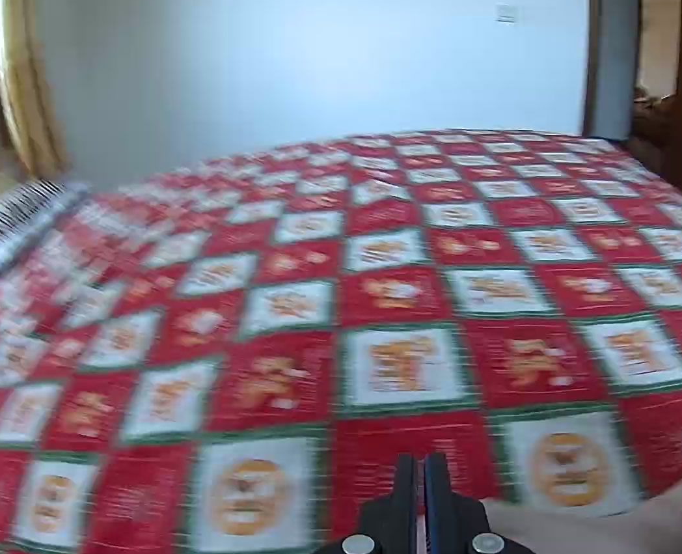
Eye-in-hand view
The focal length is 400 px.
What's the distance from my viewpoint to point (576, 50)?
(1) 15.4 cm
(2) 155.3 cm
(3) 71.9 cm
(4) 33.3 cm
2
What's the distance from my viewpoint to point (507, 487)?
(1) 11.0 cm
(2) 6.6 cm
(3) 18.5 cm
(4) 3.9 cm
3
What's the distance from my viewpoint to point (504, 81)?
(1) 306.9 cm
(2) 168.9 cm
2
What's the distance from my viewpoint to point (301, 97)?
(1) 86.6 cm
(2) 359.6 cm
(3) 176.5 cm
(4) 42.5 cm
3
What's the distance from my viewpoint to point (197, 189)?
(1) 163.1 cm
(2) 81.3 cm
2
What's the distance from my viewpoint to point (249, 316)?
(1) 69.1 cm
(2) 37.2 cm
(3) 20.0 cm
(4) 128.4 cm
2
